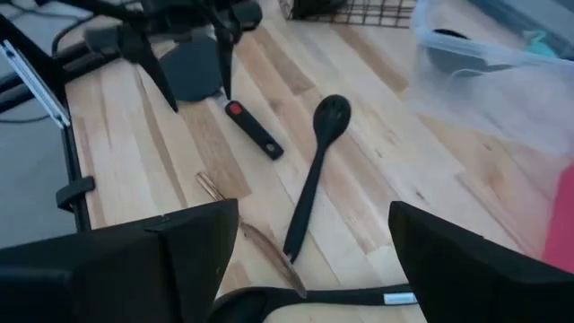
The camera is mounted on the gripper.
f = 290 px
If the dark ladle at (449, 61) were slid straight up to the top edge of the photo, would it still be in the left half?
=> no
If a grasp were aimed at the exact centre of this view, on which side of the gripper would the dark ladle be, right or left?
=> right
